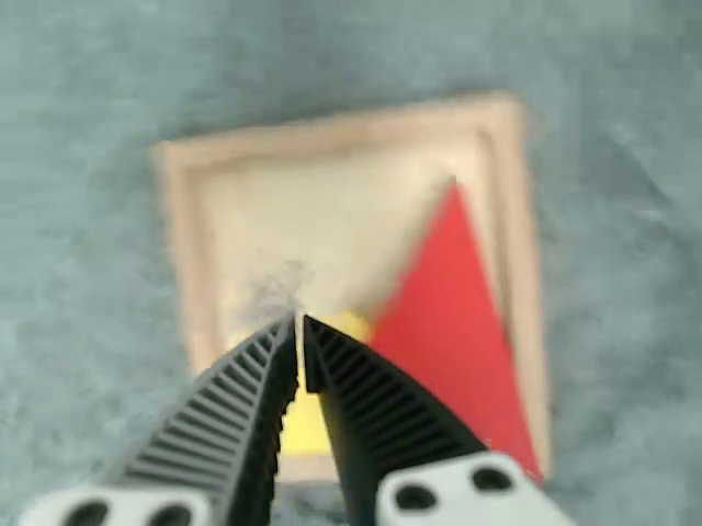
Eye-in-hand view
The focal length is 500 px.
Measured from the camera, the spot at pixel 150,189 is 18.6 cm away.
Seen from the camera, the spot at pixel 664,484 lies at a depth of 17.0 cm.
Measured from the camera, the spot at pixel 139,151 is 18.6 cm away.
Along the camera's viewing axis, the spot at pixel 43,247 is 19.5 cm out.
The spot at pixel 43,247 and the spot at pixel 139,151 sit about 5.5 cm from each other.
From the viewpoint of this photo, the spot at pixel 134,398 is 19.4 cm away.
